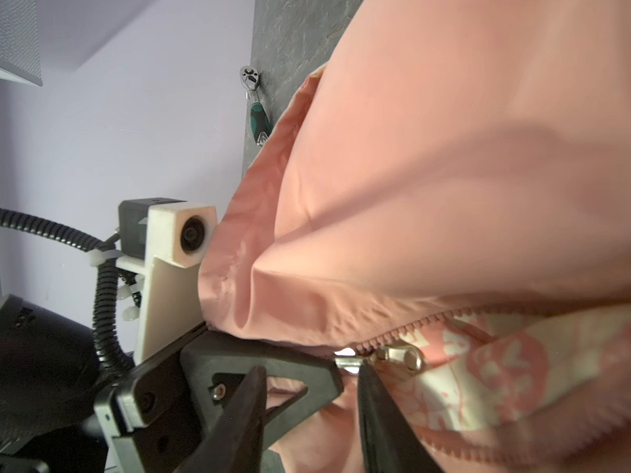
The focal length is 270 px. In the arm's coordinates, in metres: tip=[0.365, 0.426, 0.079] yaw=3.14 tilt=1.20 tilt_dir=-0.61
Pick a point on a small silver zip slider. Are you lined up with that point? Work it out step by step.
Small silver zip slider: pixel (399, 356)
Going straight down, the gripper lands at: (384, 362)
Offset right in the picture ≈ 0.005 m
Offset up in the picture ≈ 0.004 m
Picture right, in the arm's axes = (cos(yaw), sin(yaw)) = (cos(3.14), sin(3.14)) = (-1.000, 0.002)
Picture up, in the arm's axes = (-sin(yaw), cos(yaw)) = (-0.002, -1.000)
Move = offset right × picture right + offset up × picture up = 0.005 × (-1.000, 0.002) + 0.004 × (-0.002, -1.000) = (-0.005, -0.004) m
New position = tip + move = (0.365, 0.426) + (-0.005, -0.004) = (0.360, 0.422) m
Length of the move = √((-0.005)² + (-0.004)²) = 0.006 m
Lined up (within 0.02 m)? 0.006 < 0.02, so yes
